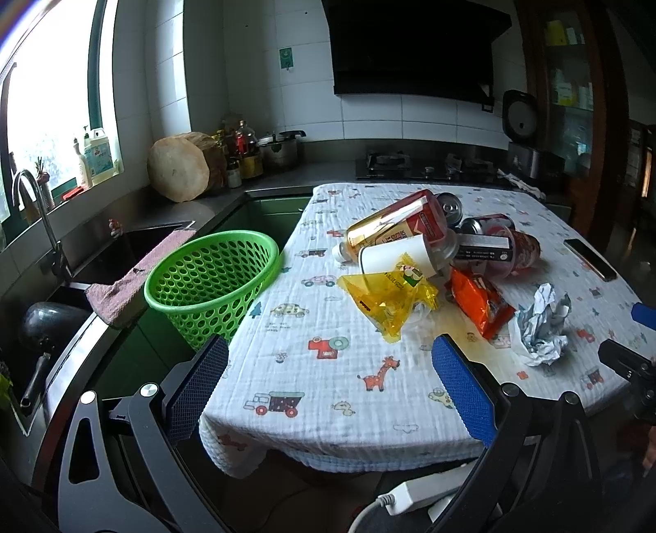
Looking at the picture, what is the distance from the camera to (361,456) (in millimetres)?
193

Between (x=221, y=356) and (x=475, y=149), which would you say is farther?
(x=475, y=149)

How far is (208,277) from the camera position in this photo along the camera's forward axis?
21.78 inches

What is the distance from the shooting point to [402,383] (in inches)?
8.93

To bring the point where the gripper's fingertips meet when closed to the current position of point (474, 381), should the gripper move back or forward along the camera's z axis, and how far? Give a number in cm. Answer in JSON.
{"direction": "back", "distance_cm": 6.0}

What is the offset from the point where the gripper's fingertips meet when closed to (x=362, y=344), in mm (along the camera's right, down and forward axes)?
(37, 56, 146)

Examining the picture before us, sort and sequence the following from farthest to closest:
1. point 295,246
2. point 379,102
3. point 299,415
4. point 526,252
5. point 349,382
point 379,102 → point 295,246 → point 526,252 → point 349,382 → point 299,415

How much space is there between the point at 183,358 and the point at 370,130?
1350 millimetres

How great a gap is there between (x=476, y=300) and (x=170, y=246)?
2.229 ft

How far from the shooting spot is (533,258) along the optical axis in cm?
32.4

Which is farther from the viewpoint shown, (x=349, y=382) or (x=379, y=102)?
(x=379, y=102)

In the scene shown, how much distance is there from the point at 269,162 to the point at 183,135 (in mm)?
468

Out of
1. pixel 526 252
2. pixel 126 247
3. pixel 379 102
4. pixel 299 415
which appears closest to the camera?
pixel 299 415

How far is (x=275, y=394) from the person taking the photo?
0.226m

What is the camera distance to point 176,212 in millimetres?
832

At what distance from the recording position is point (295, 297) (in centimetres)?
35.6

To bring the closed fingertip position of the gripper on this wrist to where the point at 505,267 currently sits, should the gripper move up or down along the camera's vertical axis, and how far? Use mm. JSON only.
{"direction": "up", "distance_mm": 31}

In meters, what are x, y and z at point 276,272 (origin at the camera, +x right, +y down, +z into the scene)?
(-0.090, 0.013, 0.412)

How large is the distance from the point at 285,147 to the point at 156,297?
0.994 metres

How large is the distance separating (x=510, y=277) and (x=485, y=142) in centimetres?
127.9

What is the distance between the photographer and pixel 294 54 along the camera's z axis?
1015 millimetres

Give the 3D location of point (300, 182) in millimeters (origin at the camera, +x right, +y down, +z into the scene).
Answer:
(-119, -330, 972)

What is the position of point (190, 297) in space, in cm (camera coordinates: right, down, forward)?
(-32.4, 7.5, 52.1)

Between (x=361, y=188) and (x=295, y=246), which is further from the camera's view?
(x=361, y=188)

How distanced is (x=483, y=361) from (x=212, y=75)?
1538 millimetres

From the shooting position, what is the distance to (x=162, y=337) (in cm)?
47.5

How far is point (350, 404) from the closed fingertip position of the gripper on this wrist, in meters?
0.130
